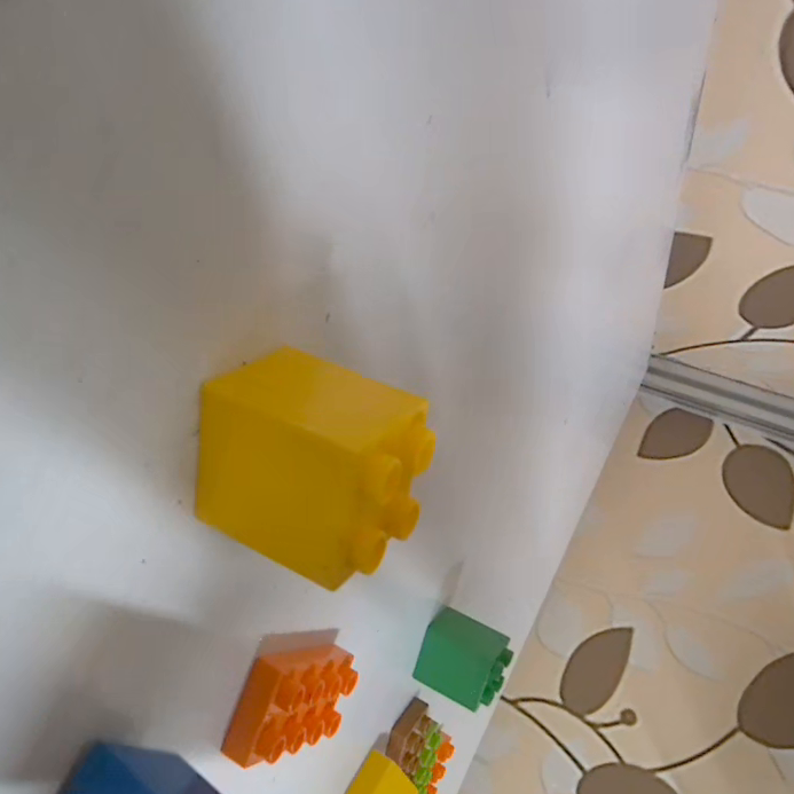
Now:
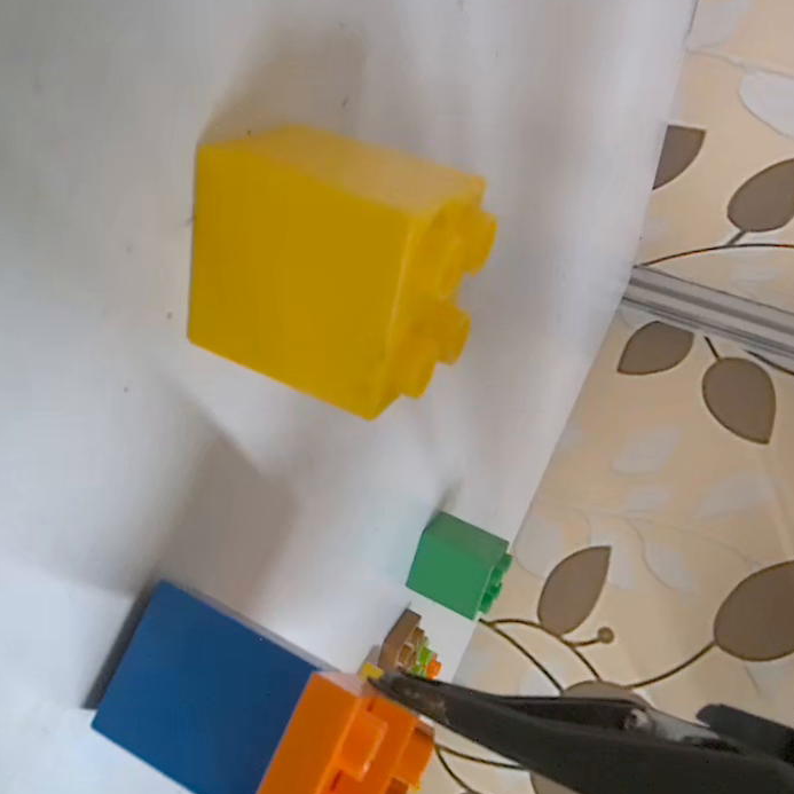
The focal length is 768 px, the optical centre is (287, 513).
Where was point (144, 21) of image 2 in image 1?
[159, 315]
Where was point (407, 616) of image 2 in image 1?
[415, 705]
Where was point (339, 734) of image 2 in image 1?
moved
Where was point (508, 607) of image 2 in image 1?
[529, 687]
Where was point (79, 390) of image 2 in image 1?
[105, 569]
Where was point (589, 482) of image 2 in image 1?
[610, 564]
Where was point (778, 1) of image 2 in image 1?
[771, 129]
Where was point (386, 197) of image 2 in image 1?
[340, 431]
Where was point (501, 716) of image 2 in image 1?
moved
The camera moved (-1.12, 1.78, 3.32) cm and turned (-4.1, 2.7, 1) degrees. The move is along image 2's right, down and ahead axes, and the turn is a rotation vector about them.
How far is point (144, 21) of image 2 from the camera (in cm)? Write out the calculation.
Same point in image 1: (159, 315)
Lens distortion: small, but non-square pixels can throw off triangulation
Depth by eye ≈ 10.0 cm
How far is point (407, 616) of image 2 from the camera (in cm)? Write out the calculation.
Same point in image 1: (415, 705)
Lens distortion: small, but non-square pixels can throw off triangulation
Depth by eye ≈ 42.0 cm
